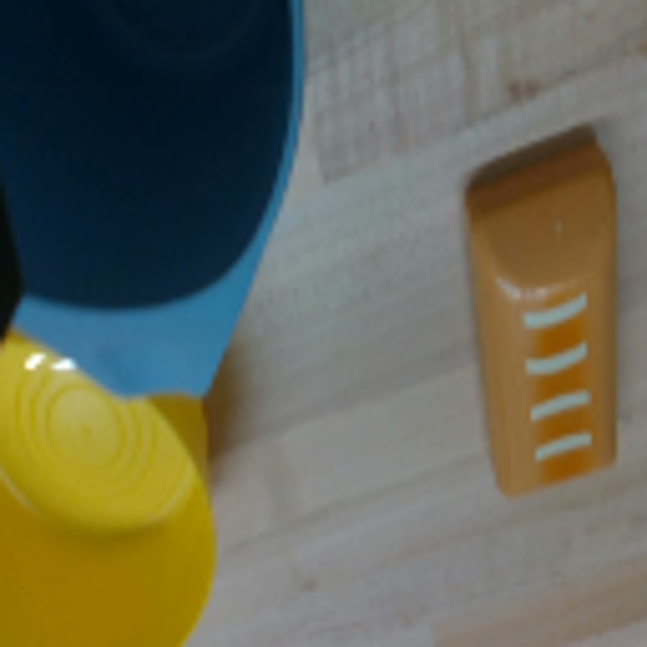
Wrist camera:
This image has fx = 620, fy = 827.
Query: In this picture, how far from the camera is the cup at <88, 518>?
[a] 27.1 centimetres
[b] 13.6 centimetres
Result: [a]
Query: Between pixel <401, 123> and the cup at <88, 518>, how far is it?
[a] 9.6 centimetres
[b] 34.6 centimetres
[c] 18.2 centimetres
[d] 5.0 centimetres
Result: [c]
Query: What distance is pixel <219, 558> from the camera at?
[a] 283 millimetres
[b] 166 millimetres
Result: [a]
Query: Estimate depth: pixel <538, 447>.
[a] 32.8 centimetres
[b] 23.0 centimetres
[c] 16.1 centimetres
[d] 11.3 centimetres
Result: [b]
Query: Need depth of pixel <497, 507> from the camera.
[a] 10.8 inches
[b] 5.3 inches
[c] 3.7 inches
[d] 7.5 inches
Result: [a]
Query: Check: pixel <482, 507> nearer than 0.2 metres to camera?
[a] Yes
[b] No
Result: [b]
